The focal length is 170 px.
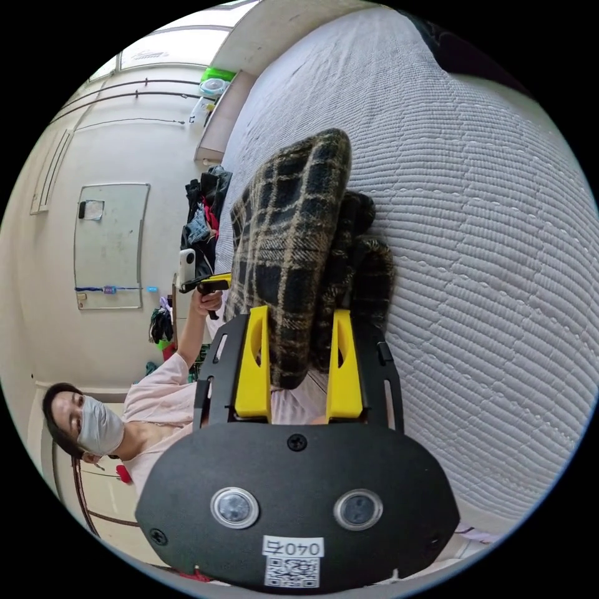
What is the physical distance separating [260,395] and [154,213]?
1.84 metres

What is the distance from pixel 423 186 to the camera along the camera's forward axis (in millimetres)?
102

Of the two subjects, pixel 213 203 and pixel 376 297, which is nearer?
pixel 376 297

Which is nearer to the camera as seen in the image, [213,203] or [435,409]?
[435,409]

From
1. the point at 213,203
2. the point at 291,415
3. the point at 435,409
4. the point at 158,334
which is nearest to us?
the point at 435,409

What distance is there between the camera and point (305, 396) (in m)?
0.23

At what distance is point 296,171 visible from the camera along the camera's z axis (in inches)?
4.86

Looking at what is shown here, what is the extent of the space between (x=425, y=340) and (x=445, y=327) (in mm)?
19

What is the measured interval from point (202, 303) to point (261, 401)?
0.40 m

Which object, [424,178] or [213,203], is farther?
[213,203]

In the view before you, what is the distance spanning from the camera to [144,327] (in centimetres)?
132.3

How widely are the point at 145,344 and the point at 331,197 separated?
2.12 m

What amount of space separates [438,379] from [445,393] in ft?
0.04

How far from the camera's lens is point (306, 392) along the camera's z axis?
0.23m

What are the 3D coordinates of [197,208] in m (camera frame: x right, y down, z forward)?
(-0.525, -0.498, 0.723)

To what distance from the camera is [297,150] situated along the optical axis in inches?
4.59

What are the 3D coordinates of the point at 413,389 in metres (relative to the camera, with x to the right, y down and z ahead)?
(0.091, 0.067, 0.114)

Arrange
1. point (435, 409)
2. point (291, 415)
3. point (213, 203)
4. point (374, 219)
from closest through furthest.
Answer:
point (435, 409) < point (374, 219) < point (291, 415) < point (213, 203)

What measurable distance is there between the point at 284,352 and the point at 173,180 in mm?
1879

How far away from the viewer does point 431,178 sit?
0.10 metres

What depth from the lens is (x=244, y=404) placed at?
60 mm

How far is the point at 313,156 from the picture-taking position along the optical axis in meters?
0.11

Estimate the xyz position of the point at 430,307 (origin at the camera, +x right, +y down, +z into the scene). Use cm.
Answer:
(9.6, 0.1, 10.8)
